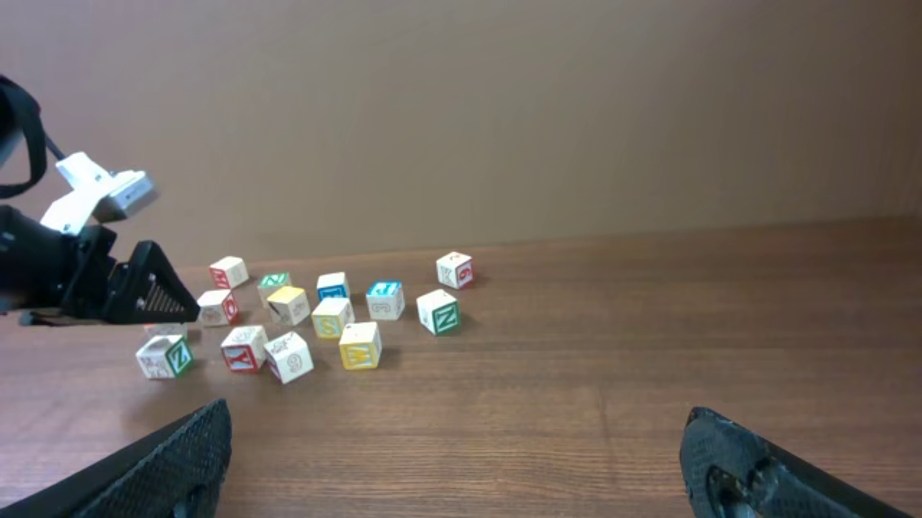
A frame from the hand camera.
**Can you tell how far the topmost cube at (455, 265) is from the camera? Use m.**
0.526

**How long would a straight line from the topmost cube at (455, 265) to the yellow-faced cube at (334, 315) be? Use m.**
0.145

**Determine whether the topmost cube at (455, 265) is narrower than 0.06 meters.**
yes

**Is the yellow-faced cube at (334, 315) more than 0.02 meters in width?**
yes

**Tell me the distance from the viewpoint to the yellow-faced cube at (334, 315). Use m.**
0.456

